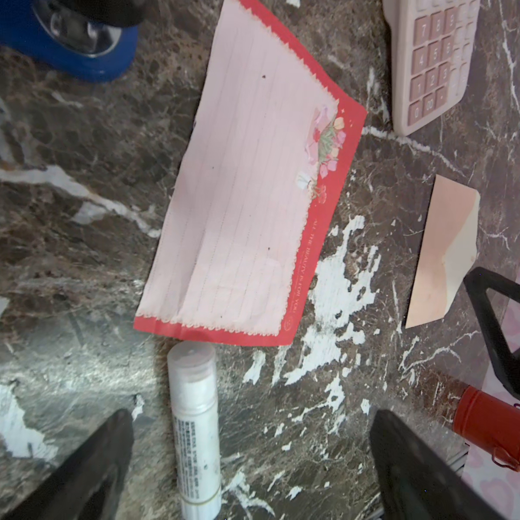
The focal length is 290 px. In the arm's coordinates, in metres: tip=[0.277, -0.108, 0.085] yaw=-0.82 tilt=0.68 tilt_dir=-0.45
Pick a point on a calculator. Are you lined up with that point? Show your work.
Calculator: pixel (433, 26)
Where the gripper would land, going straight down: (161, 335)
Error right in the picture ≈ 0.205 m
Error up in the picture ≈ 0.176 m
Picture right, in the arm's axes = (cos(yaw), sin(yaw)) = (cos(-0.82), sin(-0.82)) = (0.682, -0.731)
Picture up, in the arm's axes = (-sin(yaw), cos(yaw)) = (0.731, 0.682)
Move = error right * picture right + error up * picture up = 0.205 * (0.682, -0.731) + 0.176 * (0.731, 0.682) = (0.268, -0.030) m
New position = tip + move = (0.277, -0.108) + (0.268, -0.030) = (0.545, -0.138) m
Length of the move = sqrt(0.268^2 + (-0.030)^2) = 0.270 m
Lined up (within 0.02 m)? 0.270 >= 0.02, so no
